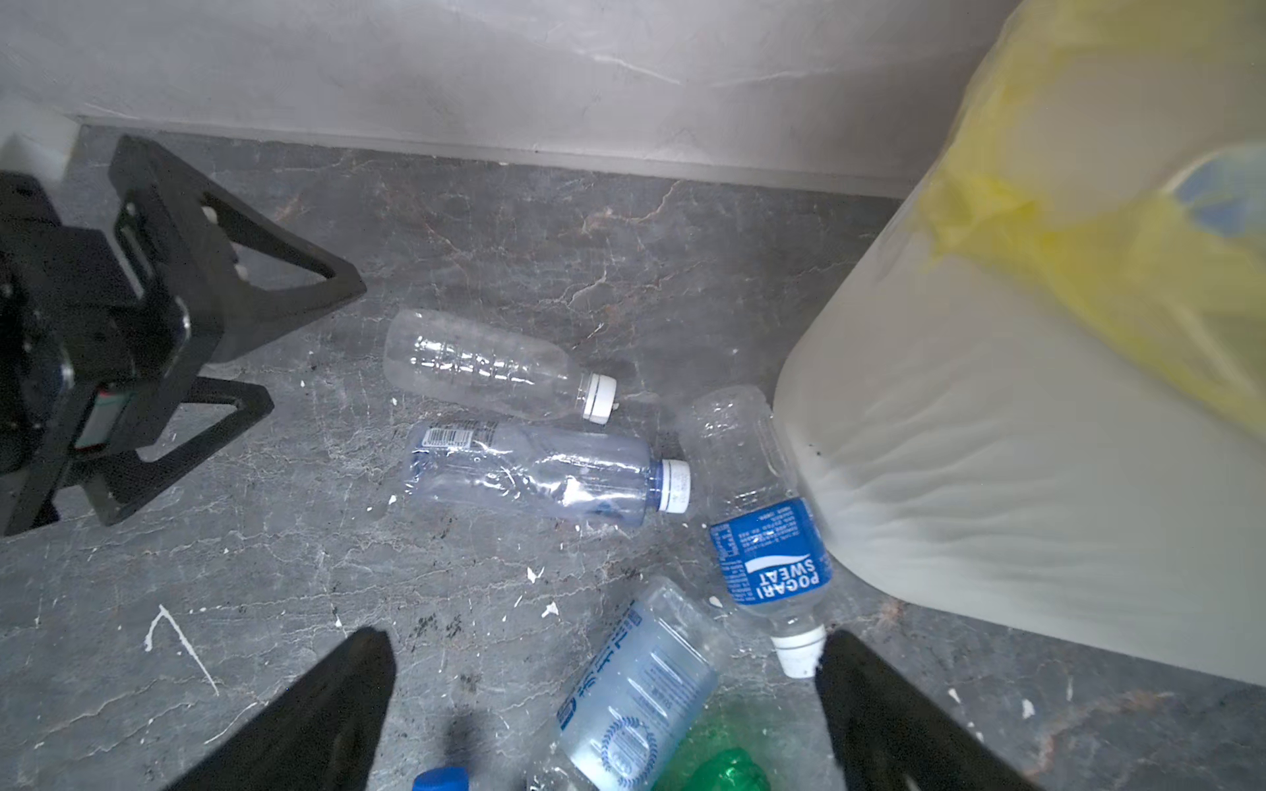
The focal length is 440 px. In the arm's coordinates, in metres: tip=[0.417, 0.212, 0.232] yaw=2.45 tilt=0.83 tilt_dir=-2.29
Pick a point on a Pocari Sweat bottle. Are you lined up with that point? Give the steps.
Pocari Sweat bottle: pixel (626, 715)
Where the gripper would land if it went straight down: (592, 600)
Offset right in the picture ≈ 0.017 m
Offset up in the picture ≈ -0.049 m
Picture right, in the arm's axes = (cos(yaw), sin(yaw)) = (cos(2.45), sin(2.45)) = (-0.770, 0.638)
Picture up, in the arm's axes = (-sin(yaw), cos(yaw)) = (-0.638, -0.770)
Move = offset right × picture right + offset up × picture up = 0.017 × (-0.770, 0.638) + (-0.049) × (-0.638, -0.770) = (0.018, 0.049) m
Target = tip + move = (0.417, 0.212) + (0.018, 0.049) = (0.435, 0.261) m
Distance to move = √(0.018² + 0.049²) = 0.052 m
Lined up (within 0.02 m)? 0.052 ≥ 0.02, so no
